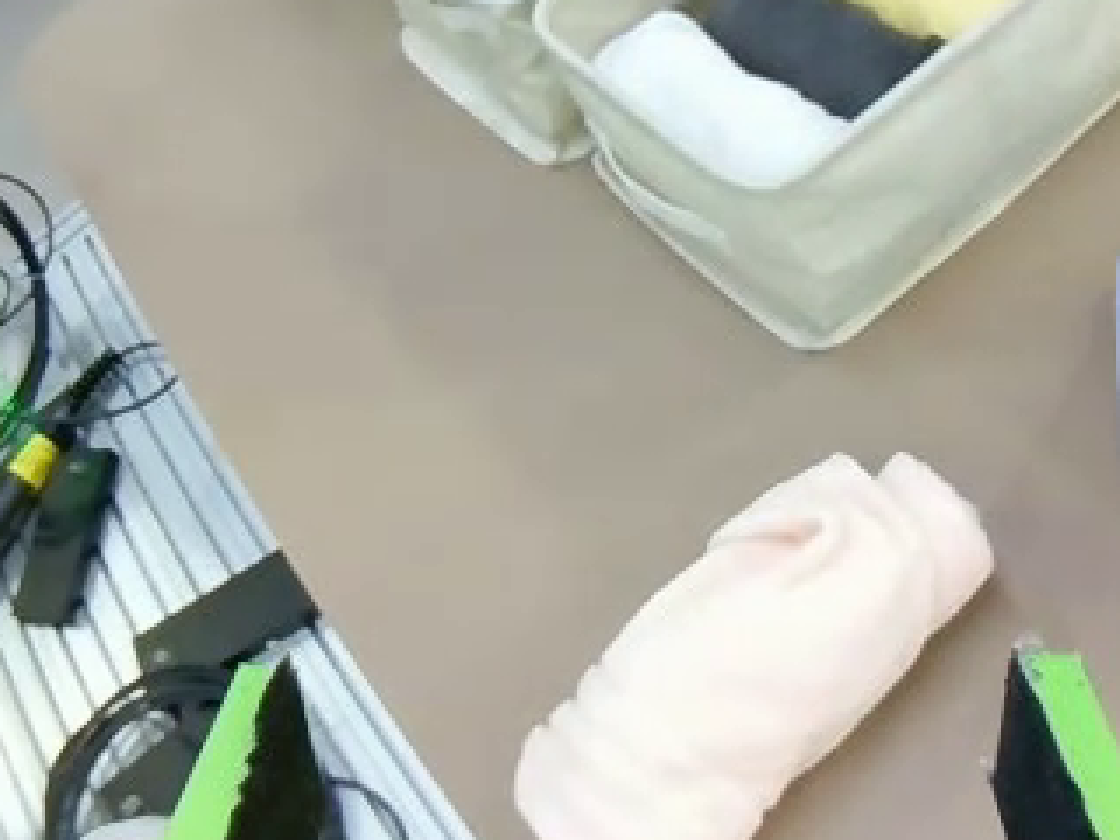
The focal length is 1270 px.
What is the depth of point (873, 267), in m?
0.64
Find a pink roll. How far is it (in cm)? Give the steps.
Location: (757, 659)
Opposite edges: (660, 593), (832, 747)
Span in the image = sqrt((832 - 660)^2 + (747 - 593)^2) = 231 px
Physical span: about 9.9 cm
Depth = focal length * physical span / span in the image = 1270 * 9.9 / 231 = 54.4 cm
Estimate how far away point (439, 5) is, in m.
0.79
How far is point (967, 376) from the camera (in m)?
0.64
